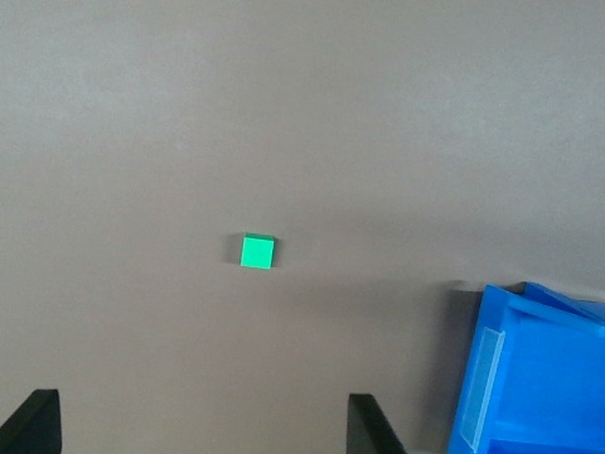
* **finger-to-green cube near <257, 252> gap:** 0.420 m
